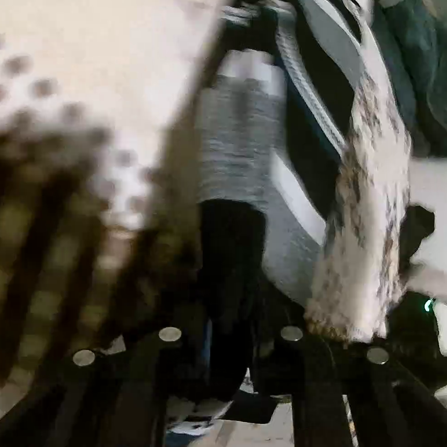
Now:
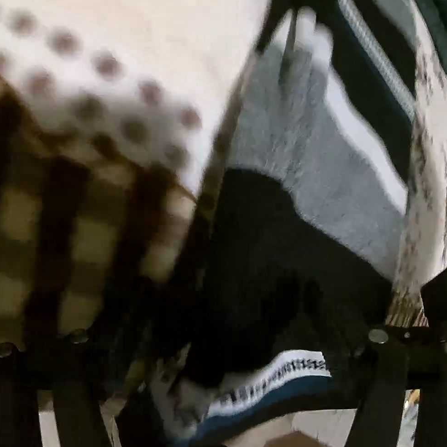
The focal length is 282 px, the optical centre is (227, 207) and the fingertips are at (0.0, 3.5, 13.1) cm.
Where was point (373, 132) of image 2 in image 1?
[296, 167]
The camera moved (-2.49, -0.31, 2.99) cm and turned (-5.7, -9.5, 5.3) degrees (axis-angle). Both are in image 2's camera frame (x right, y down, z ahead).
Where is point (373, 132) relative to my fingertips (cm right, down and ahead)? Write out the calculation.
Match in image 1: (296, 167)
Lens distortion: too large to triangulate
Depth ≈ 20.7 cm
Right of the camera ≈ 12.2 cm
Down from the camera ≈ -6.3 cm
Offset = (right, down, depth) − fingertips = (12.2, -6.3, 20.7) − (0.0, 3.5, 13.1) = (12.2, -9.8, 7.6) cm
Between the fingers? no
